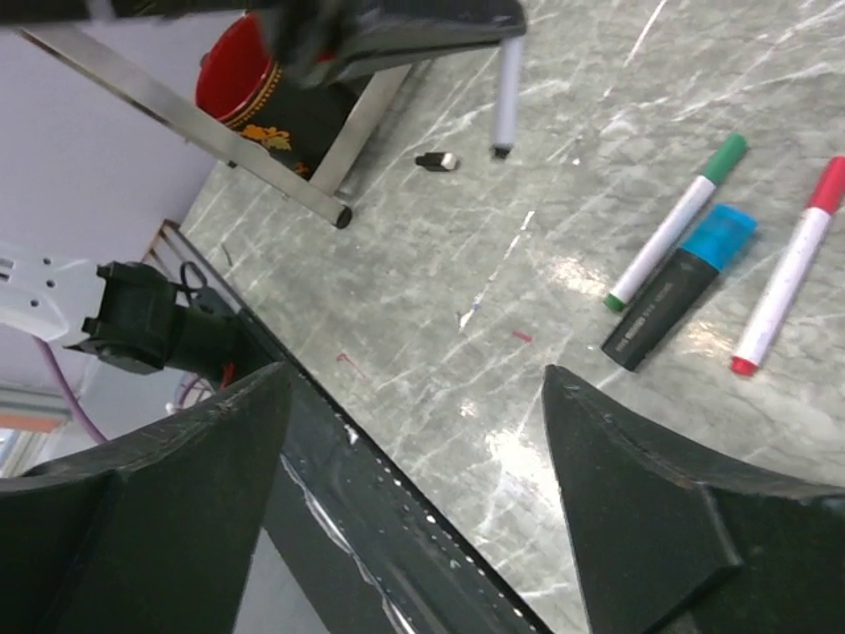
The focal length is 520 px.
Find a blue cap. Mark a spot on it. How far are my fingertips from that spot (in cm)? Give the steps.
Where the fingertips would meet: at (413, 379), depth ≈ 14.9 cm
Blue cap: at (726, 230), depth ≈ 28.1 cm
Ahead = object depth - fingertip depth = 28.1 - 14.9 = 13.2 cm
Right of the fingertips ≈ 16.6 cm
Down from the fingertips ≈ -6.4 cm
Distance = sqrt(ahead^2 + right^2 + down^2) = sqrt(13.2^2 + 16.6^2 + (-6.4)^2) = 22.2 cm
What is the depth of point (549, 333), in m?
0.341
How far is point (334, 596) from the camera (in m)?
0.375
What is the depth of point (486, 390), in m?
0.357
